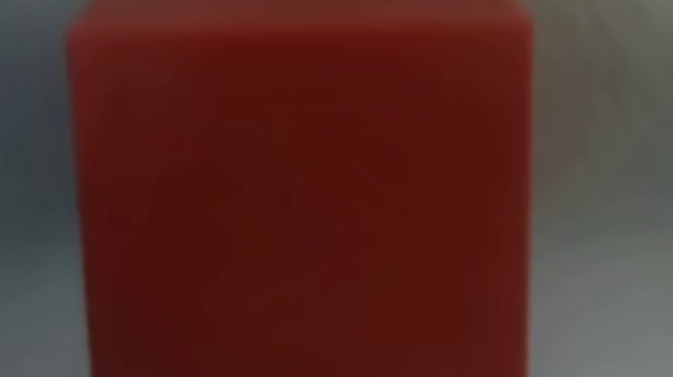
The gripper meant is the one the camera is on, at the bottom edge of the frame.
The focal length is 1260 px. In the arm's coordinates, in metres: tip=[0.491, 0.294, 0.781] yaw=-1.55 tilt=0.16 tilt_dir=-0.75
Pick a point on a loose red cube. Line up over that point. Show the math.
Loose red cube: pixel (298, 190)
Spot straight below the gripper: (446, 359)
Offset right in the image ≈ -0.014 m
Offset up in the image ≈ 0.020 m
Image right, in the arm's axes = (cos(yaw), sin(yaw)) = (cos(-1.55), sin(-1.55)) = (0.021, -1.000)
Image up, in the arm's axes = (-sin(yaw), cos(yaw)) = (1.000, 0.021)
Move = offset right · image right + offset up · image up = -0.014 · (0.021, -1.000) + 0.020 · (1.000, 0.021) = (0.020, 0.014) m
Goal = tip + move = (0.491, 0.294) + (0.020, 0.014) = (0.511, 0.308) m
Distance to move = √(0.020² + 0.014²) = 0.024 m
Lined up before moving (within 0.02 m)? 0.024 ≥ 0.02, so no
